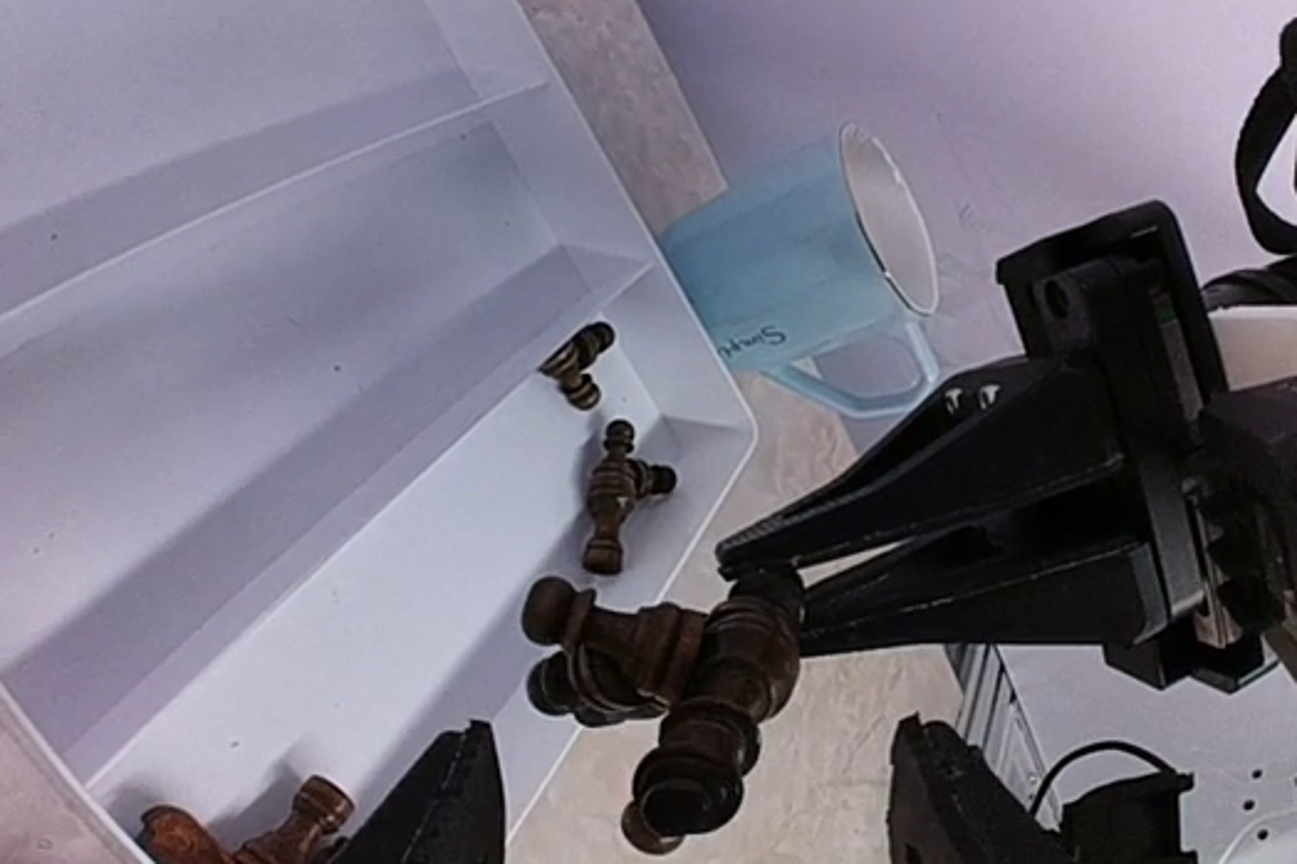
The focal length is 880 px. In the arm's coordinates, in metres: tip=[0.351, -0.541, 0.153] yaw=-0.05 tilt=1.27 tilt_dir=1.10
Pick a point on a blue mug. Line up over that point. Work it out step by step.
Blue mug: pixel (810, 261)
Going straight down, the gripper lands at: (212, 772)
Offset right in the picture ≈ 0.139 m
Offset up in the picture ≈ 0.190 m
Picture right, in the arm's axes = (cos(yaw), sin(yaw)) = (cos(-0.05), sin(-0.05)) = (0.999, -0.050)
Picture up, in the arm's axes = (-sin(yaw), cos(yaw)) = (0.050, 0.999)
Move = offset right × picture right + offset up × picture up = 0.139 × (0.999, -0.050) + 0.190 × (0.050, 0.999) = (0.148, 0.183) m
New position = tip + move = (0.351, -0.541) + (0.148, 0.183) = (0.499, -0.358) m
Length of the move = √(0.148² + 0.183²) = 0.235 m
Lined up to begin with (within 0.02 m)? 0.235 ≥ 0.02, so no
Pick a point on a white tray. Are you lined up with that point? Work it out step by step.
White tray: pixel (261, 204)
Going straight down, the gripper lands at: (212, 772)
Offset right in the picture ≈ -0.026 m, ignoring height (the point only appears right of the landing spot because of the viewpoint)
Offset up in the picture ≈ 0.152 m
Picture right, in the arm's axes = (cos(yaw), sin(yaw)) = (cos(-0.05), sin(-0.05)) = (0.999, -0.050)
Picture up, in the arm's axes = (-sin(yaw), cos(yaw)) = (0.050, 0.999)
Move = offset right × picture right + offset up × picture up = -0.026 × (0.999, -0.050) + 0.152 × (0.050, 0.999) = (-0.018, 0.153) m
New position = tip + move = (0.351, -0.541) + (-0.018, 0.153) = (0.333, -0.388) m
Length of the move = √((-0.018)² + 0.153²) = 0.154 m
Lined up (within 0.02 m)? 0.154 ≥ 0.02, so no
